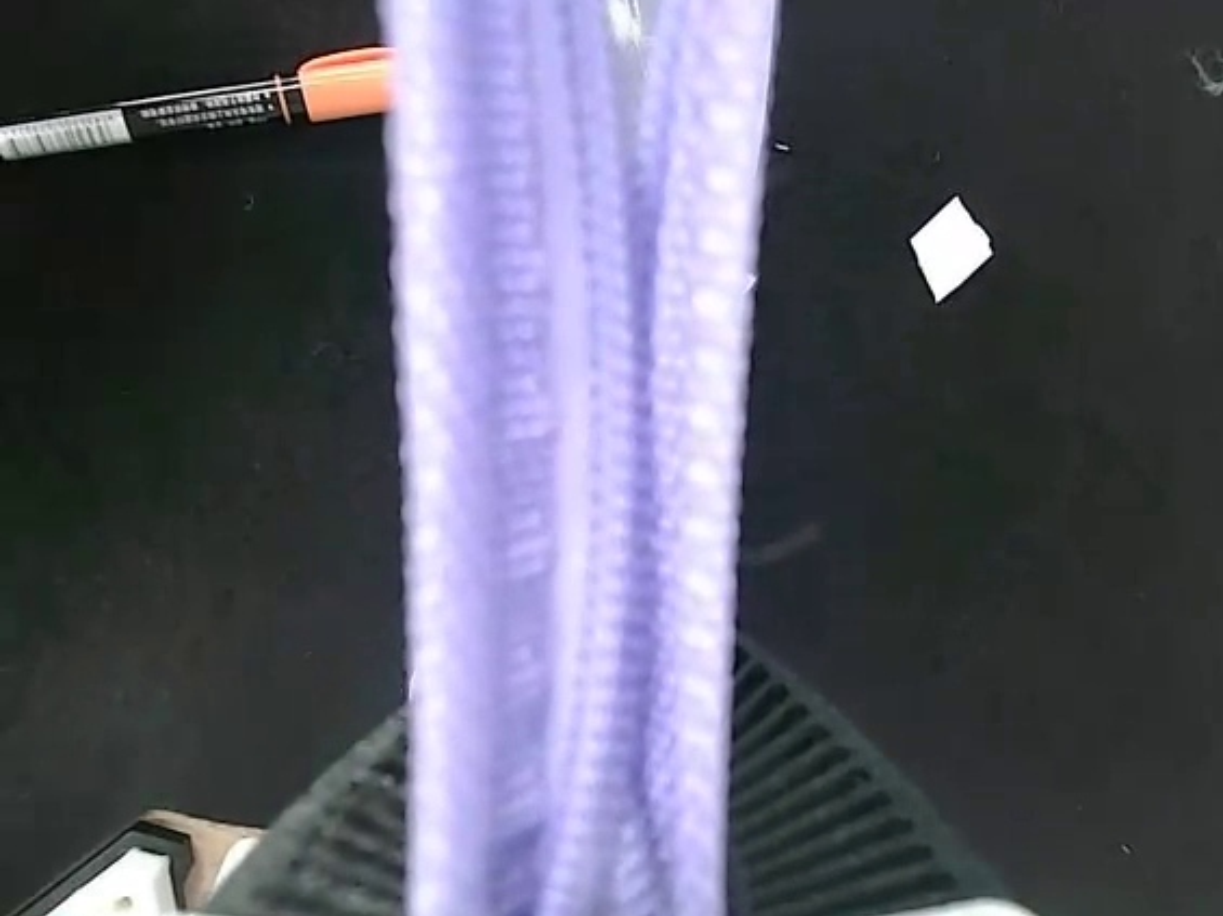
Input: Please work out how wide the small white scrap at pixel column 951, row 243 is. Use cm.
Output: Maybe 2.2 centimetres.
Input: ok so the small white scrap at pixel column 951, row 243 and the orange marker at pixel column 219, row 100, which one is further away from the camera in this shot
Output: It would be the small white scrap.
